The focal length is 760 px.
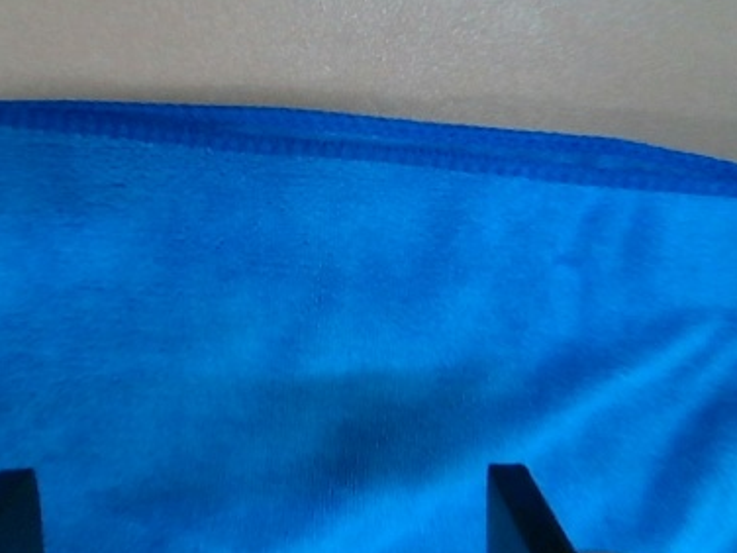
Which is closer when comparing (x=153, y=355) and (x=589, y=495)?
(x=153, y=355)

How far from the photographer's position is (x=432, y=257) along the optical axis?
20.7 cm

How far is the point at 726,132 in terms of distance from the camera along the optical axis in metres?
0.208

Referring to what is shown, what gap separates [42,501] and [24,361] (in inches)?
1.61

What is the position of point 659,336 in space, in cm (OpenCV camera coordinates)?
(8.0, 1.6, 21.9)

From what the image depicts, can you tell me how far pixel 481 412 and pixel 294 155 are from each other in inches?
3.49

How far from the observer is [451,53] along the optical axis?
7.65 inches

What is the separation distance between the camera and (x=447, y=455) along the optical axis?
221 millimetres

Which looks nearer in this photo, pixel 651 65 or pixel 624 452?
pixel 651 65

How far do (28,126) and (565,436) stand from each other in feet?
0.555

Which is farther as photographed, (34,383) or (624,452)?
(624,452)

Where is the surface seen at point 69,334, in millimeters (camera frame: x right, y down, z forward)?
(-81, 16, 202)

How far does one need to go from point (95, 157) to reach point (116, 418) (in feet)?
0.237

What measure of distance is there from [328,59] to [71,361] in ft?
0.350

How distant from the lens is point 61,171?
7.53 inches

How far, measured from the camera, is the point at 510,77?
0.648 ft

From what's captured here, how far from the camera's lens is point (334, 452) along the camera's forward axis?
21.7 cm

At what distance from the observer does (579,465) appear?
22.6cm

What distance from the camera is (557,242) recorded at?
0.209 m

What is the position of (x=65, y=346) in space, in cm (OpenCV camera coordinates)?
(-8.2, 1.9, 20.3)

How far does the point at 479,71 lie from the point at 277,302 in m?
0.081
